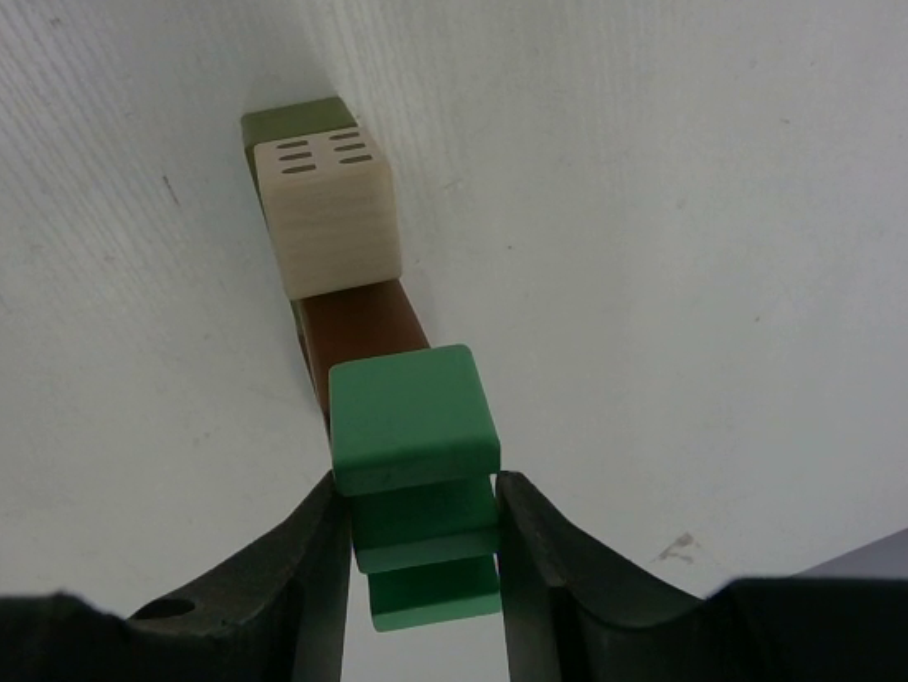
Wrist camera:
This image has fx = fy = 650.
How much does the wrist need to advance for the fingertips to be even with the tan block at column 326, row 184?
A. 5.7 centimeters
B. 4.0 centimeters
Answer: B
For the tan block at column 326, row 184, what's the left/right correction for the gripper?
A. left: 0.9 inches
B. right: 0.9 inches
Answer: A
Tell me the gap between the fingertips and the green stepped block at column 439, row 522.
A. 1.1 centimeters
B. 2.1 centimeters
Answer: B
